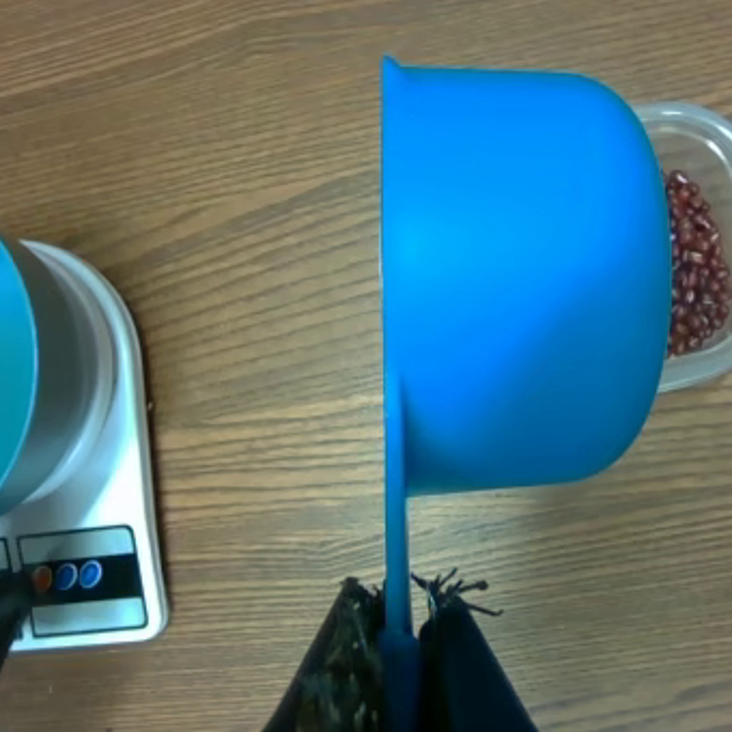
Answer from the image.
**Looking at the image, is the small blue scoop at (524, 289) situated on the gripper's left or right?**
Right

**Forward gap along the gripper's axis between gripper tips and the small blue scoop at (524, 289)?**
Approximately 1.8 cm

